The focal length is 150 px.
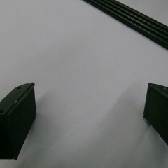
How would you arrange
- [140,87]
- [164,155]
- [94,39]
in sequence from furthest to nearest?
[94,39] > [140,87] > [164,155]

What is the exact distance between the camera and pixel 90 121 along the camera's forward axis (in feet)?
0.332

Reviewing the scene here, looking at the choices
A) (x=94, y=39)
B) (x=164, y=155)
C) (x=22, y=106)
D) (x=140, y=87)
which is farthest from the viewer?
(x=94, y=39)

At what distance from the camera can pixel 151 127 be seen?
0.332 ft

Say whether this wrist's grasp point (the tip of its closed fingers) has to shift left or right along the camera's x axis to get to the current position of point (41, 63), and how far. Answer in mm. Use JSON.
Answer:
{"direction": "left", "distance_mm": 39}

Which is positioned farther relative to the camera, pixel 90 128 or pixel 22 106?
pixel 90 128

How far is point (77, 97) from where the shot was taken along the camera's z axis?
0.109 m

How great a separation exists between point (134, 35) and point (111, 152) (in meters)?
0.102

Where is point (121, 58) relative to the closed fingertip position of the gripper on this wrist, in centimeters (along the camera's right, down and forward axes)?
(2.7, -2.9, 1.4)

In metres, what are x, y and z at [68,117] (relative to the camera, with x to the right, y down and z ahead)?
(-0.011, 0.023, 0.102)

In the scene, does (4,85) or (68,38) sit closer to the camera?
(4,85)

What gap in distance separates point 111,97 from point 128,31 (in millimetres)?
71

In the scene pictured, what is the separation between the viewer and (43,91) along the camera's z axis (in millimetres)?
110

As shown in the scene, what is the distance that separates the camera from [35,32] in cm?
13.8

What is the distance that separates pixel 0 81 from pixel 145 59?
117 mm

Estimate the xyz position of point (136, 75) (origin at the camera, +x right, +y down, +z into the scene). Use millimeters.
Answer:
(41, -7, 120)

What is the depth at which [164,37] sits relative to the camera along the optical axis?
13.7 centimetres

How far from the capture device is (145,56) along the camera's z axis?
0.130 m

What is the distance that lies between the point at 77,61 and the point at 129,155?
0.076m

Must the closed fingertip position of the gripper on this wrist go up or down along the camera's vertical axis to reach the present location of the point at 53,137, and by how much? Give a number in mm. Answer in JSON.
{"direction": "down", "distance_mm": 26}

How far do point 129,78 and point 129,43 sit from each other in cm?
3.6

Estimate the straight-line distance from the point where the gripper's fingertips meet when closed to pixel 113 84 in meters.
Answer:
0.019

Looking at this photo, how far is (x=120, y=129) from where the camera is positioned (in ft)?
0.327

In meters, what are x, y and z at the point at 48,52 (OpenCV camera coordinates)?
(-0.031, -0.026, 0.127)

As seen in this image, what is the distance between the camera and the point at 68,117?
0.102m

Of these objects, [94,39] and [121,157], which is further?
[94,39]

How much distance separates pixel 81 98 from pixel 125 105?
0.103 ft
